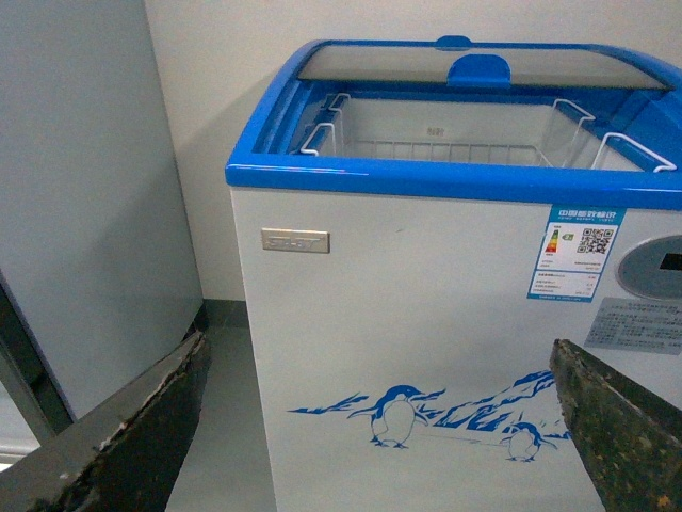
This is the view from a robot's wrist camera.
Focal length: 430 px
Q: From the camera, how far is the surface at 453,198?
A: ~38.8 cm
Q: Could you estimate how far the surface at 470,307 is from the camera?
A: ~44.7 cm
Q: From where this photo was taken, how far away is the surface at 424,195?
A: ~38.9 cm
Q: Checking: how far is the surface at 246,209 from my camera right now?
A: ~42.4 cm
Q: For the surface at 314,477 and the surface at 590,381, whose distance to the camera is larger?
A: The surface at 314,477
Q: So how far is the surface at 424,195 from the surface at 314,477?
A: ~47.7 cm
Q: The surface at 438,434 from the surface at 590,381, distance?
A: ~52.2 cm
